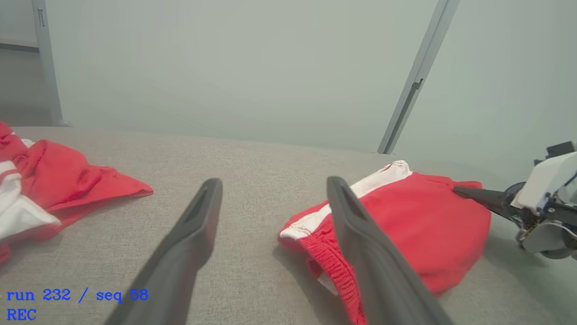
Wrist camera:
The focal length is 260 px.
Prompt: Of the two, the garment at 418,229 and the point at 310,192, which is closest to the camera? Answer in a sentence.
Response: Of the garment at 418,229 and the point at 310,192, the one in front from the camera's view is the garment at 418,229.

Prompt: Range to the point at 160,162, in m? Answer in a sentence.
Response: The point at 160,162 appears at a camera distance of 0.343 meters.

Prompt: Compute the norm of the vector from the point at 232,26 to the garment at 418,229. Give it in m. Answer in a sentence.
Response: The straight-line distance between the point at 232,26 and the garment at 418,229 is 0.604 meters.

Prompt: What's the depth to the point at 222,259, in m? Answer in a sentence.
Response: The point at 222,259 sits 0.228 meters from the camera.

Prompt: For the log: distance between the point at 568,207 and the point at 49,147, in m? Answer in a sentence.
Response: Measured point to point, the point at 568,207 and the point at 49,147 are 0.519 meters apart.

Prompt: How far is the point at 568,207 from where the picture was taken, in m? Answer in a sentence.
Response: Along the camera's viewing axis, the point at 568,207 is 0.256 meters out.

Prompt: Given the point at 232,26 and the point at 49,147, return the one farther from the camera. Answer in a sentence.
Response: Of the point at 232,26 and the point at 49,147, the one with the larger depth is the point at 232,26.

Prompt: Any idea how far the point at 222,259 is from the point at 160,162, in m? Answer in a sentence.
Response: A straight line from the point at 222,259 to the point at 160,162 would be 0.181 meters long.

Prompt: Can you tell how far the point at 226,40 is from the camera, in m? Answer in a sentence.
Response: In camera coordinates, the point at 226,40 has a depth of 0.653 meters.

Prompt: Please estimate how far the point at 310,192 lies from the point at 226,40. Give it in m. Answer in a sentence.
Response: In the real scene, the point at 310,192 and the point at 226,40 are separated by 0.491 meters, point to point.

